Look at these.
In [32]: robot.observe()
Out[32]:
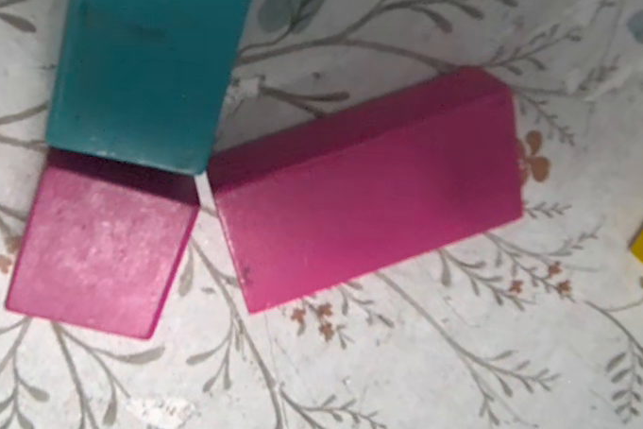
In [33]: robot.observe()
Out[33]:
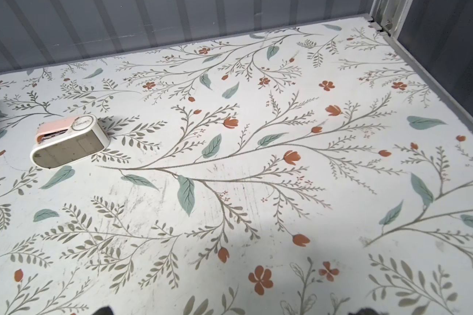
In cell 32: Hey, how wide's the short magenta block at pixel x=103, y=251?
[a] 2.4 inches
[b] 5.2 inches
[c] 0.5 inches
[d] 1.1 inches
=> [d] 1.1 inches
